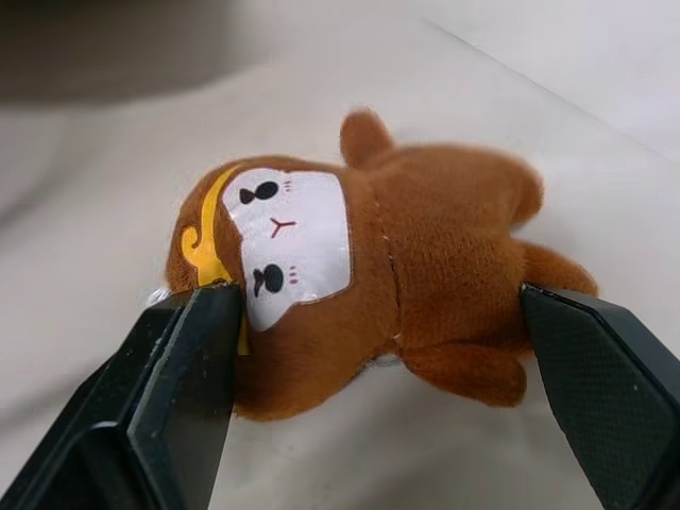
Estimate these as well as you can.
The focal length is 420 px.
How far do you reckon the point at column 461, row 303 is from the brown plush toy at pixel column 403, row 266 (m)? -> 0.017
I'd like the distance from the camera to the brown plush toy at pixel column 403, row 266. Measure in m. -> 0.092
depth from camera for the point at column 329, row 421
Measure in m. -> 0.104
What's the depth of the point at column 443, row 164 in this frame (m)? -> 0.108
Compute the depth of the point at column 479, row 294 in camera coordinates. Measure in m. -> 0.095
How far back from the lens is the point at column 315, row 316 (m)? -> 0.089
